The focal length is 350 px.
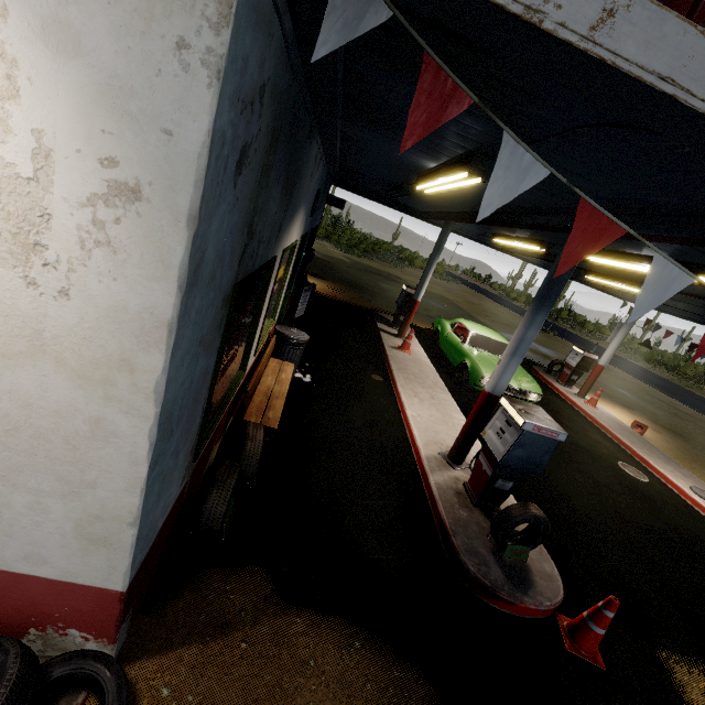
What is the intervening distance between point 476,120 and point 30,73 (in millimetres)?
2995

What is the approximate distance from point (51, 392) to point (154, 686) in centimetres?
223

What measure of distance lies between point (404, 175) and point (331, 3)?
20.4 feet

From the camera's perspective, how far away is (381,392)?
25.7ft

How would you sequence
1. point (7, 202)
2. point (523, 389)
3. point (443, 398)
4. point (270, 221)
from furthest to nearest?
point (523, 389) > point (443, 398) > point (270, 221) > point (7, 202)

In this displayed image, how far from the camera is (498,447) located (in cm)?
474

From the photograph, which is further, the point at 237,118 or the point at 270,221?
the point at 270,221

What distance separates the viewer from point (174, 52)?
117cm

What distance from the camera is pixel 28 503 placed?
1.85 metres

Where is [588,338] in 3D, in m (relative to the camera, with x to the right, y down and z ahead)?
(27.55, -1.61, 41.09)

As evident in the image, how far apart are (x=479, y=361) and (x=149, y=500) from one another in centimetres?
878

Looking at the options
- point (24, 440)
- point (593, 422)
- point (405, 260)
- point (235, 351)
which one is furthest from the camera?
point (405, 260)

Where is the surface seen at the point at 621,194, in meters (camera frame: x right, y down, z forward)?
(2.62, -1.54, 3.43)

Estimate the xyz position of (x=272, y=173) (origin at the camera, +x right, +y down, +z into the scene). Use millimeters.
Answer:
(-569, -1274, 2510)

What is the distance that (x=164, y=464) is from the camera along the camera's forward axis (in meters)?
2.10

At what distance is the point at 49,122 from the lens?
123 cm

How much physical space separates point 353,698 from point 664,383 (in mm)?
31669

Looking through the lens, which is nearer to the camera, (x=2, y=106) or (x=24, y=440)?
(x=2, y=106)

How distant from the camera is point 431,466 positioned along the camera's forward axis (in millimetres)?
5535

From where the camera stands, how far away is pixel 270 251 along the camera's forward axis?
3.57m

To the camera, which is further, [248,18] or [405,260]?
[405,260]

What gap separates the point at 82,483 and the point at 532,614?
4520 millimetres

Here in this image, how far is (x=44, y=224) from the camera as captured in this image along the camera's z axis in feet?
4.43
